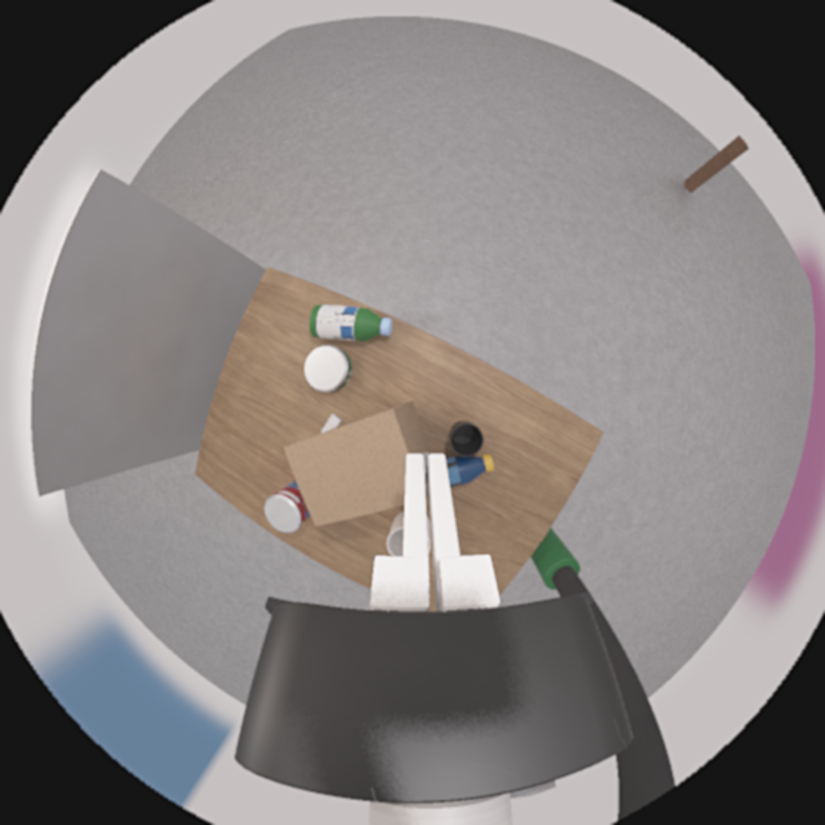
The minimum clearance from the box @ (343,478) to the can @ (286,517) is 10.0 centimeters.
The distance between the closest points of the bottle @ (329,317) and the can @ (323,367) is 1.2 centimeters.
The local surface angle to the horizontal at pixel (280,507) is 1°.
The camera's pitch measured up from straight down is 7°.
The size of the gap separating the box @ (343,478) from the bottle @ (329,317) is 11.8 centimeters.
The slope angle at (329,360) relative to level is 0°.
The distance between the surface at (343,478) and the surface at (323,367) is 25.8 centimeters.
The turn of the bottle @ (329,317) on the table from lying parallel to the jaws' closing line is 7°.
